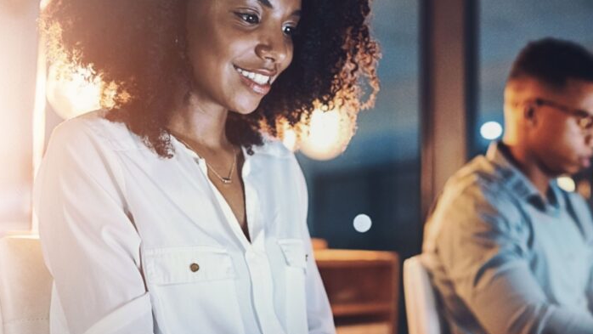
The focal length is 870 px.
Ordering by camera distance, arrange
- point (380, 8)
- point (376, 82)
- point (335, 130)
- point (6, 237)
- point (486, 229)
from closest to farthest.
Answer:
point (6, 237) < point (376, 82) < point (486, 229) < point (335, 130) < point (380, 8)

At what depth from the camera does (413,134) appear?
398 centimetres

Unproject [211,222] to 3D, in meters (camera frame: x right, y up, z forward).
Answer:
(-0.14, -0.09, 1.46)

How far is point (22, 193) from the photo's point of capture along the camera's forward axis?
5252 mm

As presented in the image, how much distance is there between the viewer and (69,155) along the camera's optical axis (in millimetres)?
1344

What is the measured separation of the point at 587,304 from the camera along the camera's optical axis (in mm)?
2782

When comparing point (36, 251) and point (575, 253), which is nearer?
point (36, 251)

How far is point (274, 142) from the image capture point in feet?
5.64

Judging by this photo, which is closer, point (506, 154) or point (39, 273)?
point (39, 273)

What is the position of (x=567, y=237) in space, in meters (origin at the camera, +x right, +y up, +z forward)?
(0.87, -0.23, 2.75)

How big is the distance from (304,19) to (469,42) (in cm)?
162

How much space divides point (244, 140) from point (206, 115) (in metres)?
0.12

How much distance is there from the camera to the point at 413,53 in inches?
335

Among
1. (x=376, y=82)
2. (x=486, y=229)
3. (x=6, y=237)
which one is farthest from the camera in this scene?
(x=486, y=229)

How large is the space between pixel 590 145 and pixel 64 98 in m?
1.65

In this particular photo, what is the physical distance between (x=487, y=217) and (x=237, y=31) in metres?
1.20

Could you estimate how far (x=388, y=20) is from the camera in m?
7.63

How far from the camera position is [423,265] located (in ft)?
7.40

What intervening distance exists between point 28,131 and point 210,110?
4.38 meters

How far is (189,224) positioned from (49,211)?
0.73ft

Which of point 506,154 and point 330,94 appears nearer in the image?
point 330,94

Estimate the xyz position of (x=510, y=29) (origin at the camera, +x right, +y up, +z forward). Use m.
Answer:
(1.85, 1.19, 7.41)

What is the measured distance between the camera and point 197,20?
1.55 meters
